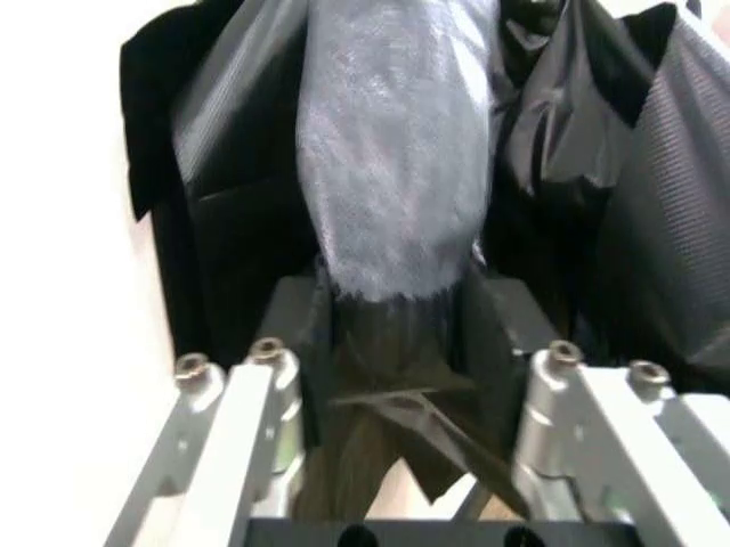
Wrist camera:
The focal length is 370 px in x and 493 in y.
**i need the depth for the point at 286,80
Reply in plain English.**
The z-distance from the camera to the point at 286,80 is 0.156 meters.

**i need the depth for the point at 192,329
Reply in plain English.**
The z-distance from the camera to the point at 192,329 is 0.166 meters.

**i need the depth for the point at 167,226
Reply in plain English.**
The z-distance from the camera to the point at 167,226 is 0.156 meters.

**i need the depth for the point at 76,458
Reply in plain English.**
The z-distance from the camera to the point at 76,458 is 0.151 meters.

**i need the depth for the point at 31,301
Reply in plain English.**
The z-distance from the camera to the point at 31,301 is 0.133 meters.

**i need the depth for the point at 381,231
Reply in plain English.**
The z-distance from the camera to the point at 381,231 is 0.110 meters.

